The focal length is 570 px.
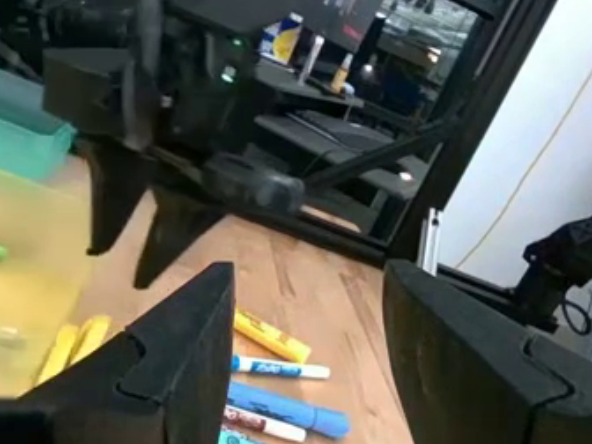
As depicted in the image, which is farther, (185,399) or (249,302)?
(249,302)

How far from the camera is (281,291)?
0.61 m

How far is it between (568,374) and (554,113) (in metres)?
0.87

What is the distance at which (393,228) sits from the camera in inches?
32.99

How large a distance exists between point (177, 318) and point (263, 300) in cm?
49.9

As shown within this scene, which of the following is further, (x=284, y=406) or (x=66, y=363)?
(x=284, y=406)

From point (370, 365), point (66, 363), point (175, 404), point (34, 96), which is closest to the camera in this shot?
point (175, 404)

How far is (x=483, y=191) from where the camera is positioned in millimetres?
849

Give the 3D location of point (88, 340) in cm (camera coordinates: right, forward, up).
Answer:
(-13.9, 37.7, -7.9)

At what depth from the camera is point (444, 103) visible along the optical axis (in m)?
0.77

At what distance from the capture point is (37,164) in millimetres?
533

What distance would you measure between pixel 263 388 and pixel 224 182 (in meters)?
0.21

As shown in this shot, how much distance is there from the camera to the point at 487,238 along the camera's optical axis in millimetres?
893

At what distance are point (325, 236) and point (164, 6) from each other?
572 mm

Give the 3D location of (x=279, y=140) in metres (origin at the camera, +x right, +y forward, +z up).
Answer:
(-0.035, 1.145, 0.166)

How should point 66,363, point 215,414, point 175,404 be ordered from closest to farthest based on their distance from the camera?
point 175,404 < point 215,414 < point 66,363

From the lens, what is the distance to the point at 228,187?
0.29 m

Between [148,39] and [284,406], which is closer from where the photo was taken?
[148,39]

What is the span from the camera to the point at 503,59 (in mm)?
734

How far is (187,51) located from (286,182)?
8.3cm

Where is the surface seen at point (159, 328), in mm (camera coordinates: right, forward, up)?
(-18, 76, -14)

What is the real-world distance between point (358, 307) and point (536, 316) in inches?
14.32

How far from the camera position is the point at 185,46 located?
26.9cm
